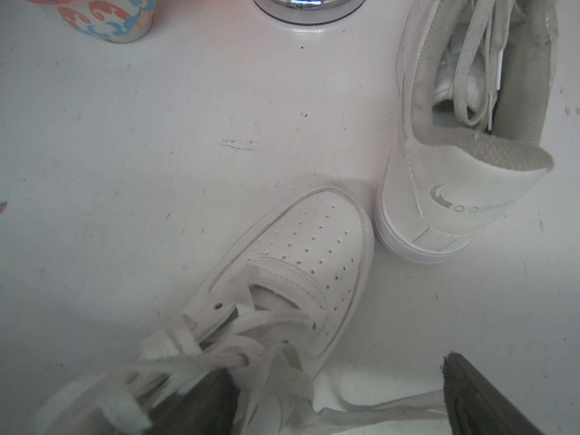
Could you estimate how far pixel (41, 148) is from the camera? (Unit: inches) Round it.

11 in

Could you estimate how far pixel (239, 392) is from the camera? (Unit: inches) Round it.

4 in

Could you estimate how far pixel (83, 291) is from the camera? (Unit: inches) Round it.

8 in

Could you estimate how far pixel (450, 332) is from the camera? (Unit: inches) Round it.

6 in

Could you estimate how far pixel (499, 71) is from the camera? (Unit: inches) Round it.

5 in

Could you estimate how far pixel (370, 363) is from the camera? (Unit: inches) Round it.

6 in

